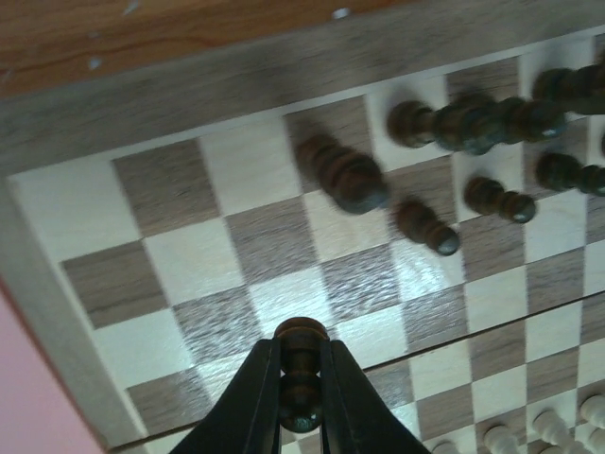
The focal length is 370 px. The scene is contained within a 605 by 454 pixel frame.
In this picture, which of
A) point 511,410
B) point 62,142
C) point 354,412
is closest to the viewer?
point 354,412

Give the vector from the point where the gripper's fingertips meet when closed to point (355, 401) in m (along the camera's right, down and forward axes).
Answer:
(0.009, -0.005, -0.033)

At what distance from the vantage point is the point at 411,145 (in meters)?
0.130

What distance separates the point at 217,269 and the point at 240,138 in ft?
0.165

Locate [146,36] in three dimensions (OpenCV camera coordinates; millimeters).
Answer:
(-56, -71, 136)

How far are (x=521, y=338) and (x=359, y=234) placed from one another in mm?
105

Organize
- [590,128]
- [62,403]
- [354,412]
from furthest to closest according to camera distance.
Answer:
[62,403] > [590,128] > [354,412]

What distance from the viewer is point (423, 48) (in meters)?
0.130

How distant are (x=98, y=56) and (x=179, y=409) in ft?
0.479

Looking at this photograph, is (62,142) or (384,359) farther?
(384,359)

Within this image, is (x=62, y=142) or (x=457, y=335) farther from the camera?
(x=457, y=335)

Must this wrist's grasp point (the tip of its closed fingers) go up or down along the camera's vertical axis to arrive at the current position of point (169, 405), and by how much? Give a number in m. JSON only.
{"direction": "down", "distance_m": 0.042}

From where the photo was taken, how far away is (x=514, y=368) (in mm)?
186

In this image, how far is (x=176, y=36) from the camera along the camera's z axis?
138 millimetres

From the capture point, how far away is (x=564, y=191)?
158mm

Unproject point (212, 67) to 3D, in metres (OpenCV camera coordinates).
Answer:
(-0.028, -0.053, 0.121)

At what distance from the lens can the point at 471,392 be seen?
0.186 metres

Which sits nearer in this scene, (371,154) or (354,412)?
(354,412)

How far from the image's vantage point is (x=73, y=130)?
12.0cm

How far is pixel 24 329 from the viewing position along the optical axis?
14.0 centimetres

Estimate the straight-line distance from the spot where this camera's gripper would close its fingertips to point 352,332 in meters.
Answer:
0.072

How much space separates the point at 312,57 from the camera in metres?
0.125

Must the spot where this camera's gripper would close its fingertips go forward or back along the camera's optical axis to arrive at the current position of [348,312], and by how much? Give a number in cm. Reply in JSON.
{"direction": "forward", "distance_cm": 6.3}

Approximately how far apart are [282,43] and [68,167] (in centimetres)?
8.3

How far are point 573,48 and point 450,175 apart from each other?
0.065 m

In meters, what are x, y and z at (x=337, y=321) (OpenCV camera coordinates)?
(0.017, 0.040, 0.159)

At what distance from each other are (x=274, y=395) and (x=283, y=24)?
132mm
